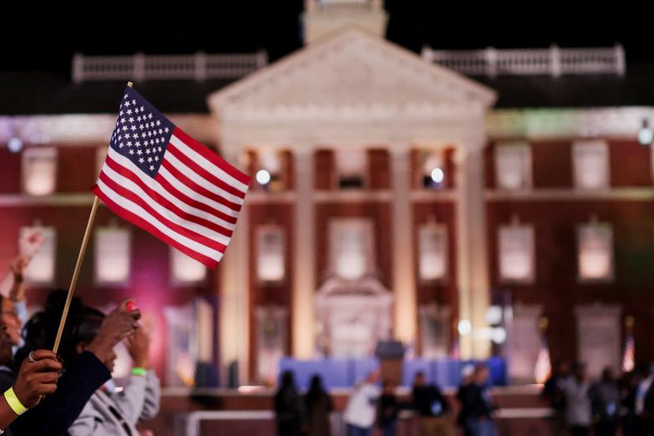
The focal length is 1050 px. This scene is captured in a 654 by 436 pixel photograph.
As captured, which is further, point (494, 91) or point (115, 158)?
point (494, 91)

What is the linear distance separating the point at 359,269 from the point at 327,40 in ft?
26.6

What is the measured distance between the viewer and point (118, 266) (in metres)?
37.6

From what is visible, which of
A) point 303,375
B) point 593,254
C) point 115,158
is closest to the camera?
point 115,158

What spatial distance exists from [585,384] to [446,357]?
17189 mm

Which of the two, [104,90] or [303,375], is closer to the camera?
[303,375]

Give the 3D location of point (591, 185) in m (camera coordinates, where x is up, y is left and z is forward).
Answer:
(1.14, -9.37, 37.14)

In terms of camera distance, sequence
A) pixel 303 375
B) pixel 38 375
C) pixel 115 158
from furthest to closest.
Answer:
1. pixel 303 375
2. pixel 115 158
3. pixel 38 375

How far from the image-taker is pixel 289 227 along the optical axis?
3723 centimetres

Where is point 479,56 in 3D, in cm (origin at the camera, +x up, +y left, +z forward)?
(624, -587, 4049)

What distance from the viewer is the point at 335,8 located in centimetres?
4272

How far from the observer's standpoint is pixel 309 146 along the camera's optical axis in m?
36.8

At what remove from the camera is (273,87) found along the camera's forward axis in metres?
36.8

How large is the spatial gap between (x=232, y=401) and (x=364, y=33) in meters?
15.1

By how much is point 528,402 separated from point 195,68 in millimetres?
20764

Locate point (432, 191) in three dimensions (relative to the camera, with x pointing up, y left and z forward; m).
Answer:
(0.93, -3.75, 37.21)

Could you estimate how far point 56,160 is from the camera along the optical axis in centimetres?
3804

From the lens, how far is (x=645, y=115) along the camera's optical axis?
36.9 m

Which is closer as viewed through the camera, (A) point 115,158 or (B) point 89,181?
(A) point 115,158

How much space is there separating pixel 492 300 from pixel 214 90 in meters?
13.4

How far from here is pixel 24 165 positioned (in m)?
38.1

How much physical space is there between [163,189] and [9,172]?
1349 inches

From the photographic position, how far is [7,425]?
3.25 metres
